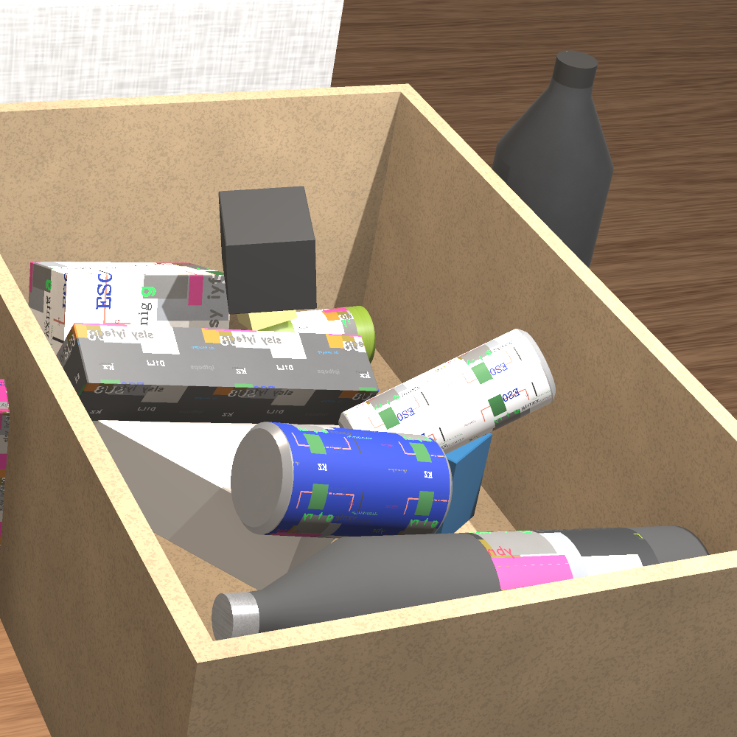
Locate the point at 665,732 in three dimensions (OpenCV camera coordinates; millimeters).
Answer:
(171, 210, 1151)

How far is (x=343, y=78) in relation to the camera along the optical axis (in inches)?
163.33

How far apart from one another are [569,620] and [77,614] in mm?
283

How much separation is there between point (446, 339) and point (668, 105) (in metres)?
2.87

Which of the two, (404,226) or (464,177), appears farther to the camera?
(404,226)

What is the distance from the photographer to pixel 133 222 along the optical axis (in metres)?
1.52

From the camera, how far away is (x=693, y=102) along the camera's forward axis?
14.191ft

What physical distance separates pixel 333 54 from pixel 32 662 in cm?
86.7

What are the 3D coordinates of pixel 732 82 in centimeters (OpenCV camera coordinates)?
(81.5, -64.0, 445.8)

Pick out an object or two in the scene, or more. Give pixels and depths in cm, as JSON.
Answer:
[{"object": "can", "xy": [463, 394], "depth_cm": 125.9}]

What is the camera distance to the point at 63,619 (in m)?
1.16

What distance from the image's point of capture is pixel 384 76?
4190 mm

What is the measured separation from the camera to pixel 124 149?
1479 mm

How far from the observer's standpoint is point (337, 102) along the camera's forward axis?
1535mm

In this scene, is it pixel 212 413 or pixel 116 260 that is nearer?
pixel 212 413

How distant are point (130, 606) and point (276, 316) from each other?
1.730 ft

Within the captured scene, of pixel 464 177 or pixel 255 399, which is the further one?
pixel 464 177

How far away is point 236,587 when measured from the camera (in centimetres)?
135.6
